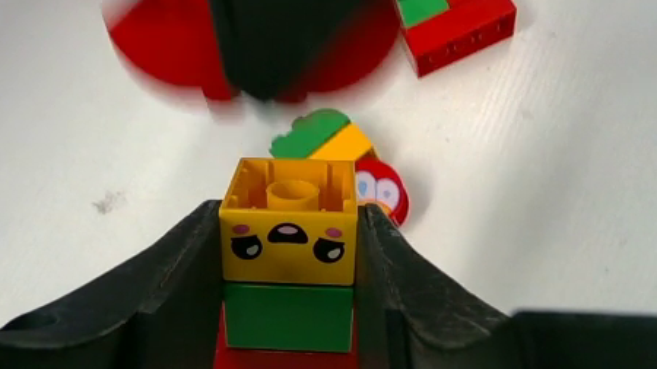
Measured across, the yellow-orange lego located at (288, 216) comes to 3 cm.
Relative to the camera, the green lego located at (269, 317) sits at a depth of 14 cm.
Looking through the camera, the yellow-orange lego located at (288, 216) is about 13 cm away.
